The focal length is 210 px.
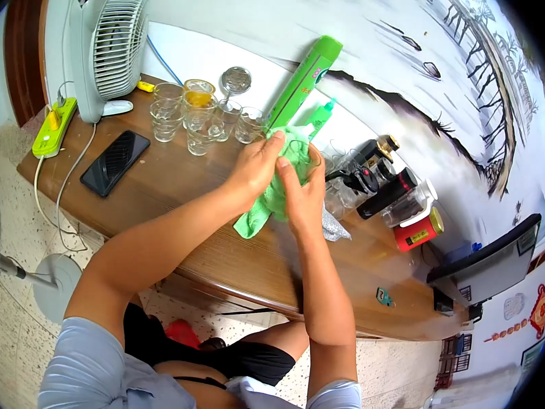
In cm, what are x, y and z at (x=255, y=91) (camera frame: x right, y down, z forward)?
(-10.5, -80.3, 132.8)

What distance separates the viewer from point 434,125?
1.552 feet

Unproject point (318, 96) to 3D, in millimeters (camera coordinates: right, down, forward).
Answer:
(136, -308, 535)

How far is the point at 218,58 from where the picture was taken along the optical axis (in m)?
1.32

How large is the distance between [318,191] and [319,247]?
0.09m

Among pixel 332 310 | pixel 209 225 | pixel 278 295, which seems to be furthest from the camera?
pixel 278 295

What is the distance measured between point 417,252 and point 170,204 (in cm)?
96.1

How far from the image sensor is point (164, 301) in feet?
2.91

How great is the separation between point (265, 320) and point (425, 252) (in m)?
0.96

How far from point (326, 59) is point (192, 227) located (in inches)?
18.08

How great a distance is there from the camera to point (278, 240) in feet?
1.40

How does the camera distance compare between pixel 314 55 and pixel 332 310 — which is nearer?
pixel 332 310

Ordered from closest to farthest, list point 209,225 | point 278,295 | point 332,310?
1. point 209,225
2. point 332,310
3. point 278,295

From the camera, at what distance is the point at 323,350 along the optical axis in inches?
12.13

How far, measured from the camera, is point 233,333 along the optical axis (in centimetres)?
98.7

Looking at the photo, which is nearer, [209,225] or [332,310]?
[209,225]

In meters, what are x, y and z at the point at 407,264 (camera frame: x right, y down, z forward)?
(0.530, 0.227, 0.668)

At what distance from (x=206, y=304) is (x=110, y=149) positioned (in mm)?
821

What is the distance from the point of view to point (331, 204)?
63.2 cm

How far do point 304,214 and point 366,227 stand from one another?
1.377ft

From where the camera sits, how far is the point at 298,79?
0.44 m

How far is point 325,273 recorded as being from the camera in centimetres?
32.8
